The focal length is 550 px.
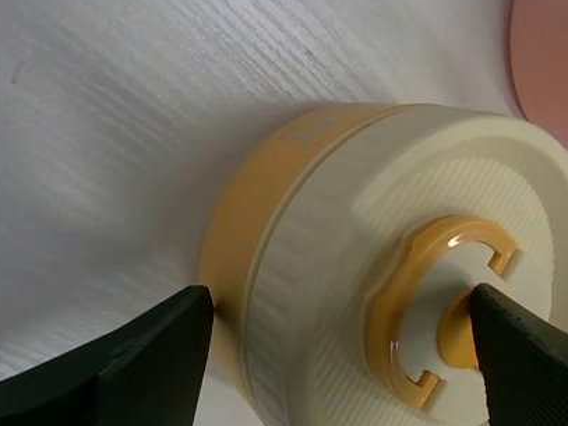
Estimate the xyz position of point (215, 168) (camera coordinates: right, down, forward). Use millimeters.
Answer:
(-21, -14, 170)

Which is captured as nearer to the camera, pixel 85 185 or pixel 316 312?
pixel 316 312

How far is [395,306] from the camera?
0.415ft

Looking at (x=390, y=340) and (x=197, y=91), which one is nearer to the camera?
(x=390, y=340)

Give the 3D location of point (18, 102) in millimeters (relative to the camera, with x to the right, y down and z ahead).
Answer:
(-65, -27, 141)

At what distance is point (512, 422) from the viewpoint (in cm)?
10.8

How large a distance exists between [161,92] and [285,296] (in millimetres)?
72

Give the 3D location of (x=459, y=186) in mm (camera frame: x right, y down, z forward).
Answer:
(45, -7, 136)

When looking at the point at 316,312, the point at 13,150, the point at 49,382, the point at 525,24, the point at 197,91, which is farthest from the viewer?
the point at 525,24

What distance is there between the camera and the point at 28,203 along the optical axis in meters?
0.147

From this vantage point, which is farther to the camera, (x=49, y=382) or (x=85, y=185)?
(x=85, y=185)

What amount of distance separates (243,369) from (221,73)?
8.6cm

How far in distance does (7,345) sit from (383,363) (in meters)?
0.100

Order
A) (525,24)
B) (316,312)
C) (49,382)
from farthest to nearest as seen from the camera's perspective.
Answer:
(525,24)
(316,312)
(49,382)

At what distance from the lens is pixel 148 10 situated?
15.1 centimetres

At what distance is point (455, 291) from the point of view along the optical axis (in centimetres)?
13.7

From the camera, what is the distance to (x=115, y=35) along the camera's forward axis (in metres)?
0.148

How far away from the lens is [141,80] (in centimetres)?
15.4

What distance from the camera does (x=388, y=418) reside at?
140 mm

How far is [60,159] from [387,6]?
11.8 centimetres

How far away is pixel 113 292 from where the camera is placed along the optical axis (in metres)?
0.163

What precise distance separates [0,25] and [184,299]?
0.078 meters

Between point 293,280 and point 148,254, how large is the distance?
61 mm
